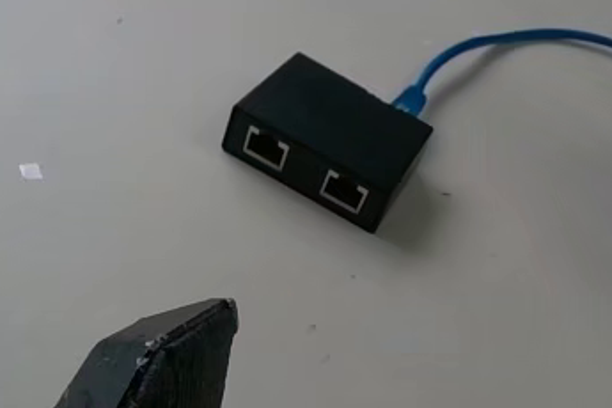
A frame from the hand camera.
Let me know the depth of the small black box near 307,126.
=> About 8.8 inches from the camera.
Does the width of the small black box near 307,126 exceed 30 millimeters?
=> yes
